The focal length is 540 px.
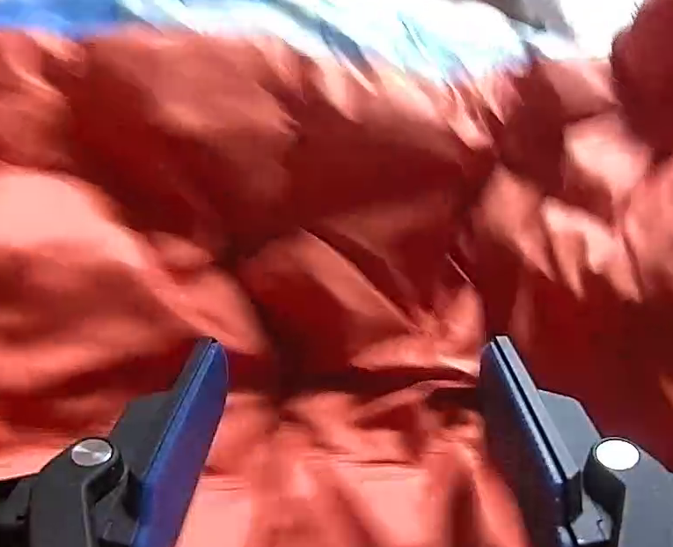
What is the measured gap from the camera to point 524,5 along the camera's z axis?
67.5 centimetres

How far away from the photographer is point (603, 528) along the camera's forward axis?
62 millimetres

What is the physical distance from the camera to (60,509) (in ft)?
0.198

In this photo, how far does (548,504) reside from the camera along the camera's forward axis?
7.0 centimetres

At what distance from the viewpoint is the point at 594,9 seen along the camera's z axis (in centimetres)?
65.3

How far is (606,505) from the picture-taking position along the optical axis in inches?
2.57

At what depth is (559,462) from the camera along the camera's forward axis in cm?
7.2

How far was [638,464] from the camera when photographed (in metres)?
0.068

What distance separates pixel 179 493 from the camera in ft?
0.262
